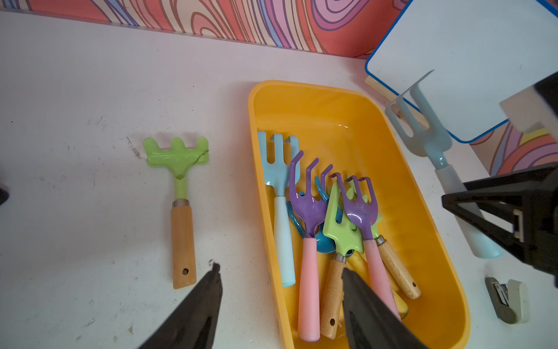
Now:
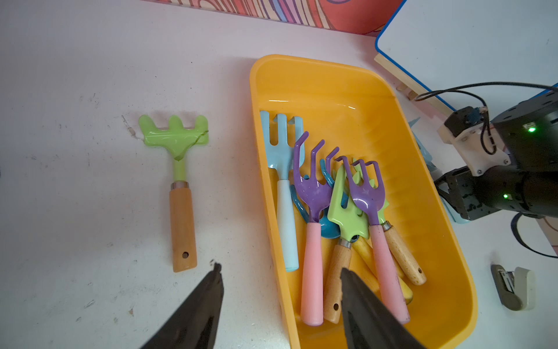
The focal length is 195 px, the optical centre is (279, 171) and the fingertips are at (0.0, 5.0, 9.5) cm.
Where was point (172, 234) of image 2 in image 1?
[172, 251]
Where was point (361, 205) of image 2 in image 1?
[355, 220]
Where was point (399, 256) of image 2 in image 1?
[394, 269]
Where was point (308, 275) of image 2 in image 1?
[305, 290]
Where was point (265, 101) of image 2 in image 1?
[262, 122]
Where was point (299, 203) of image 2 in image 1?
[295, 219]
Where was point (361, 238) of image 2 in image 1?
[355, 253]
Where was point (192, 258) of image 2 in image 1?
[192, 275]
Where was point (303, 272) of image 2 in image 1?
[299, 288]
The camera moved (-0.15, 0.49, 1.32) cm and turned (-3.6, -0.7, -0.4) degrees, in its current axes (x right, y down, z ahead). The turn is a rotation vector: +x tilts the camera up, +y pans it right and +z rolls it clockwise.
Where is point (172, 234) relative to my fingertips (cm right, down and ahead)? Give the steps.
Match in image 1: (172, 251)
Lens distortion: small
With the camera's turn undone = (172, 251) rotated by (3.6, 0.7, 0.4) degrees = (177, 236)
Disparity in x = 177 - 172 = 5 px, too small to triangulate
Estimated depth ≈ 20.2 cm
Right of the camera ≈ -11.1 cm
Down from the camera ≈ 6.1 cm
Offset = (right, down, depth) - fingertips = (-11.1, 6.1, 20.2) - (0.0, 5.0, 9.5) = (-11.1, 1.1, 10.7) cm
Would the fingertips close on that exact spot? no
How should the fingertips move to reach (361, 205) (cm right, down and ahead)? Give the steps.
Match in image 1: (355, 220)
Lens distortion: small
With the camera's turn undone = (355, 220) rotated by (3.6, 0.7, 0.4) degrees = (356, 208)
Disparity in x = 356 - 361 = -5 px, too small to triangulate
Estimated depth ≈ 27.6 cm
Right of the camera ≈ 11.5 cm
Down from the camera ≈ 4.5 cm
Offset = (right, down, depth) - fingertips = (11.5, 4.5, 27.6) - (0.0, 5.0, 9.5) = (11.5, -0.5, 18.1) cm
Would the fingertips close on that exact spot? no
